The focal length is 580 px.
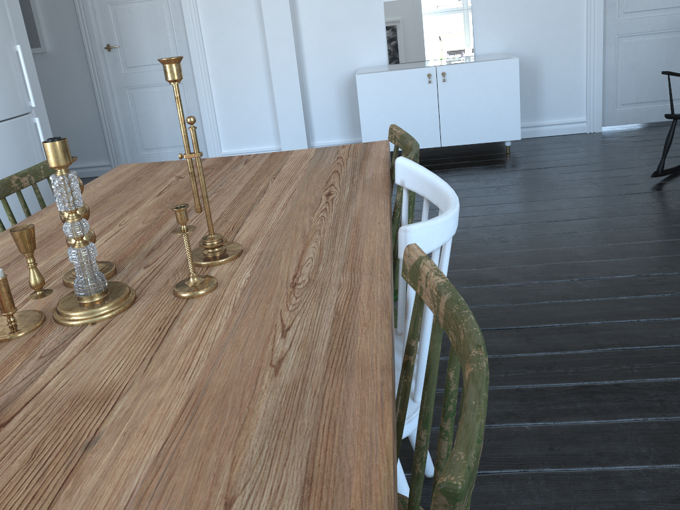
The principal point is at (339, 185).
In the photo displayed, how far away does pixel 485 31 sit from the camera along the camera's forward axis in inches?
188

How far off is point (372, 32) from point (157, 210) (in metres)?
3.60

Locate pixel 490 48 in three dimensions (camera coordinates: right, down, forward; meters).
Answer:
(1.24, -1.12, 4.80)

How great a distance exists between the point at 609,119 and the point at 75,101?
465 cm

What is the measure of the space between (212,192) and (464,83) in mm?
3048

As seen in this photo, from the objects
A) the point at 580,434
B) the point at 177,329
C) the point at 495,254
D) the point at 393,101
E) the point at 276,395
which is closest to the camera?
the point at 276,395

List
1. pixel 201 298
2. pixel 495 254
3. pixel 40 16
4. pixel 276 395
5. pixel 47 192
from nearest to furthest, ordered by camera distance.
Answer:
1. pixel 276 395
2. pixel 201 298
3. pixel 495 254
4. pixel 47 192
5. pixel 40 16

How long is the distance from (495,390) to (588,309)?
634 mm

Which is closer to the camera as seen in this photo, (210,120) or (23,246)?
(23,246)

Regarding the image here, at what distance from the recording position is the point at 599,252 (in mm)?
2669

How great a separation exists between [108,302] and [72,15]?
471 centimetres

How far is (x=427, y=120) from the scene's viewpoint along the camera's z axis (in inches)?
175

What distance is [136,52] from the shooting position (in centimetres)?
509

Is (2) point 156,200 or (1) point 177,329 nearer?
(1) point 177,329

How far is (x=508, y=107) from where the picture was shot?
4.38 metres

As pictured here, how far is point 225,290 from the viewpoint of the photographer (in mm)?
1048

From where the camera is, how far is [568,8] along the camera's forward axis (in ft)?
15.3

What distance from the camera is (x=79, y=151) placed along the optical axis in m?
5.34

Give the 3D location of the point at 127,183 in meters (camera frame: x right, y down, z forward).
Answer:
(-0.69, -0.01, 1.91)

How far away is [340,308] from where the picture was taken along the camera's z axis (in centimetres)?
93

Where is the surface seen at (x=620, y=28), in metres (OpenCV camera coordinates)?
(2.27, -1.27, 4.73)

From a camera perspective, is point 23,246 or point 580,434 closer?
point 23,246

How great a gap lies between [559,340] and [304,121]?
128 inches
